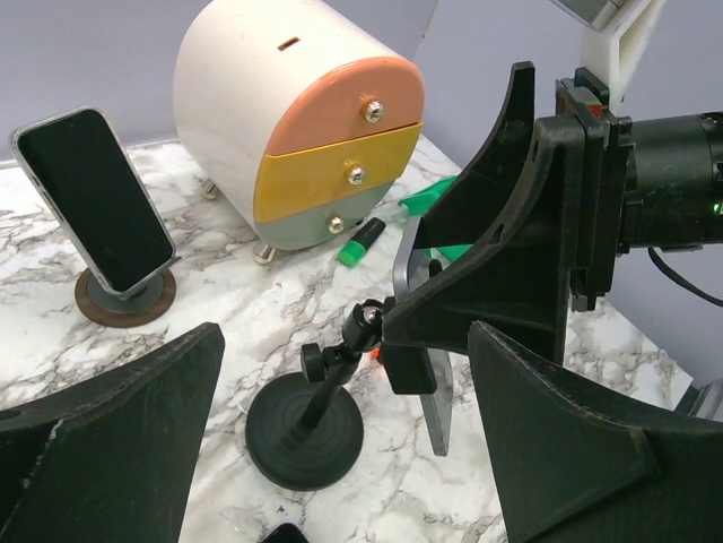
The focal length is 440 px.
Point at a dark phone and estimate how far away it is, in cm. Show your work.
Location: (73, 155)
Edge pixels: (51, 121), (148, 275)
Apparent span = √((148 − 51)² + (275 − 121)²) = 182 px
True span ≈ 14.4 cm
Distance = focal length × true span ÷ apparent span = 440 × 14.4 ÷ 182 = 34.8 cm
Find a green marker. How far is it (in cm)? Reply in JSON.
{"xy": [355, 249], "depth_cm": 58.0}
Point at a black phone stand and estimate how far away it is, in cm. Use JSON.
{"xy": [102, 308], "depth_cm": 43.2}
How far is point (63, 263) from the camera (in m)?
0.459
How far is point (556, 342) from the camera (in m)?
0.176
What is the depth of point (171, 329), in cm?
44.9
